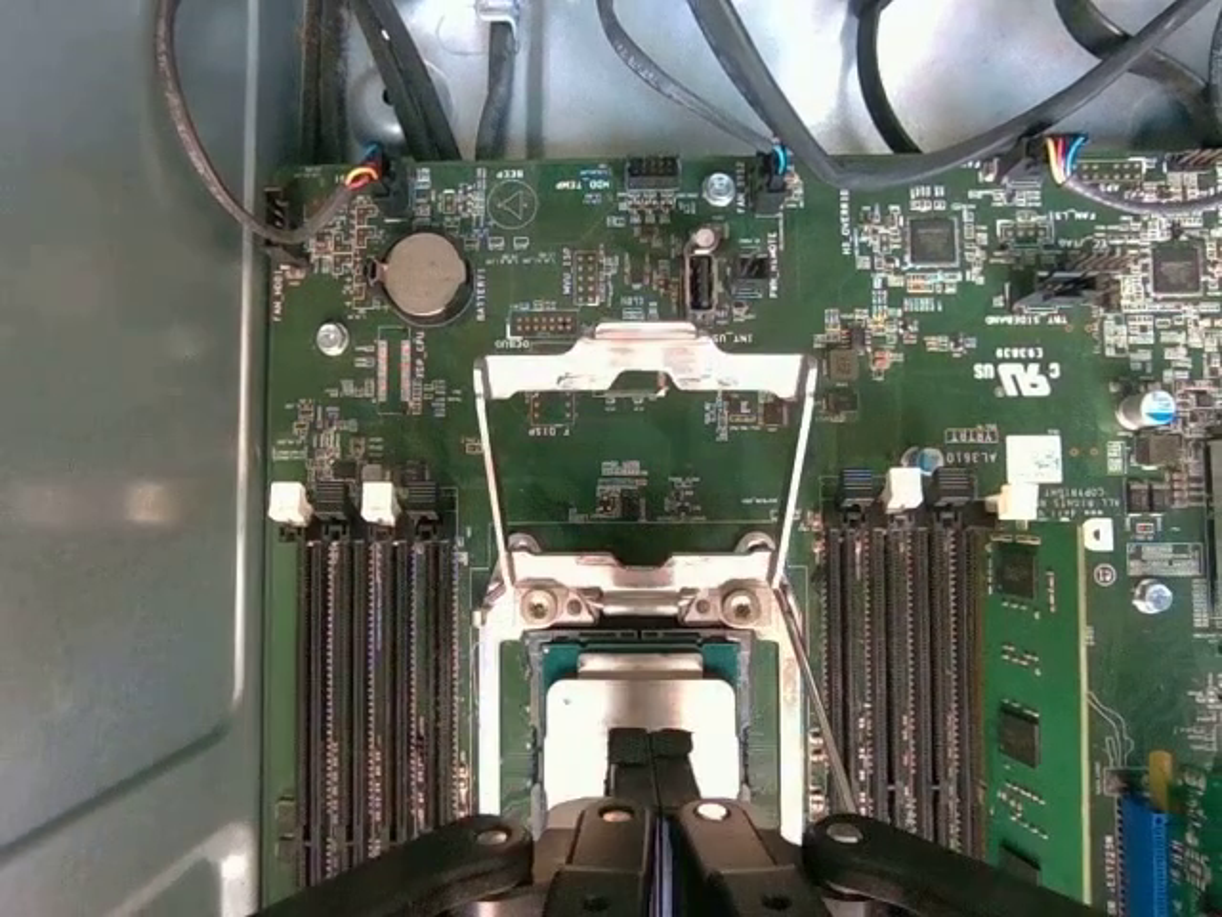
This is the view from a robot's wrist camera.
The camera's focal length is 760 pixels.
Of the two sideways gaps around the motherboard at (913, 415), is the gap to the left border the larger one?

yes

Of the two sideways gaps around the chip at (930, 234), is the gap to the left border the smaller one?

no

